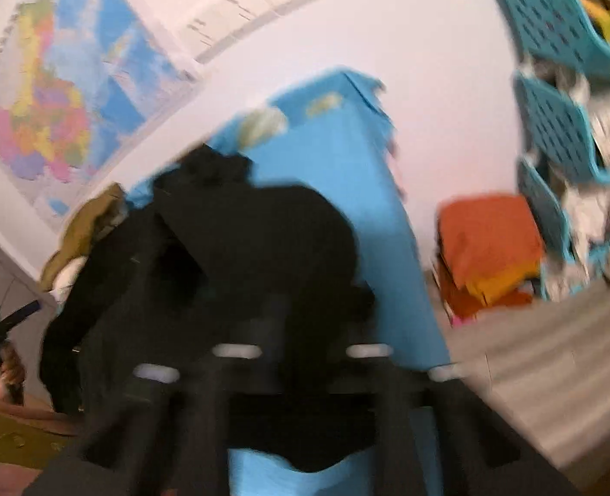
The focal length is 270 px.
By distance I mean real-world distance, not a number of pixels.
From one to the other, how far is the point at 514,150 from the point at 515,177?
0.269 ft

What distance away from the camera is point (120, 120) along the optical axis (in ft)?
1.457

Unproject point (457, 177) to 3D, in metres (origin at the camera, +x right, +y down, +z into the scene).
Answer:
(0.359, -0.161, 0.533)

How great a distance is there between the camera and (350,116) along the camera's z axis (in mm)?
305

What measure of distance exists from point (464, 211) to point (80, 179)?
105.7 cm

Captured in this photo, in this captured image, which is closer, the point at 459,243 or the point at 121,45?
the point at 121,45

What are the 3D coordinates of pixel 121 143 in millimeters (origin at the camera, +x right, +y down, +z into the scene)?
(-440, -244, 489)

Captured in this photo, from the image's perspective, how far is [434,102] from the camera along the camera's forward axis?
419 mm

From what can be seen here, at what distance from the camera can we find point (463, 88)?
390mm

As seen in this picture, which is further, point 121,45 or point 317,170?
point 121,45

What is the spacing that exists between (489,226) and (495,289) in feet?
0.483

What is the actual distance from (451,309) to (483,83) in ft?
1.784

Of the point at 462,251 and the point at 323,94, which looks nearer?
the point at 323,94

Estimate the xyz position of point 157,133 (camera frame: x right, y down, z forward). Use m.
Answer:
(-0.323, -0.247, 0.477)

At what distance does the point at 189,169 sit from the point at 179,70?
0.210 metres

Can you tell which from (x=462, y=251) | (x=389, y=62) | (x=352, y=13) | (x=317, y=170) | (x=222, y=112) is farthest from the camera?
(x=462, y=251)

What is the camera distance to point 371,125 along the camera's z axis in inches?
13.21

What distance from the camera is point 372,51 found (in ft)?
1.191

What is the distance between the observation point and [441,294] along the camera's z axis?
0.643 m

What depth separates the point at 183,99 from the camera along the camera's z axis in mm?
422

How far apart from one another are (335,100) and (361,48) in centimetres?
11.3

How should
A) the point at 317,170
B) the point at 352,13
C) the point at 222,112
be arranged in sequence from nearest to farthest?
the point at 317,170
the point at 352,13
the point at 222,112

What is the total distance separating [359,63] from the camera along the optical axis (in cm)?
38.0
